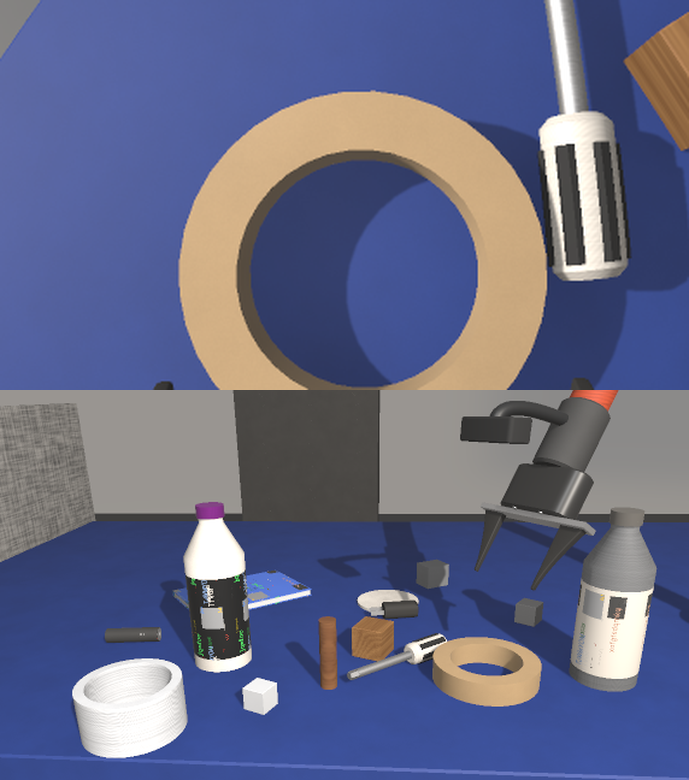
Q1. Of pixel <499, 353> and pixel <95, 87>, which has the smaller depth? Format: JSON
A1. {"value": "pixel <499, 353>"}

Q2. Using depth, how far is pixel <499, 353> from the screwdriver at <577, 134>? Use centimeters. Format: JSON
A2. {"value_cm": 7.1}

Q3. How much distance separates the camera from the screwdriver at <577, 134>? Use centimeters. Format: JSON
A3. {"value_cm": 21.9}

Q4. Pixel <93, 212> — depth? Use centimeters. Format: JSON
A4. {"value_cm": 25.1}

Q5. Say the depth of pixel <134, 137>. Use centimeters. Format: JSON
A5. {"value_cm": 25.2}

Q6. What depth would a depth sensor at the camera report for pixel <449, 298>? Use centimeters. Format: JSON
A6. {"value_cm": 24.2}

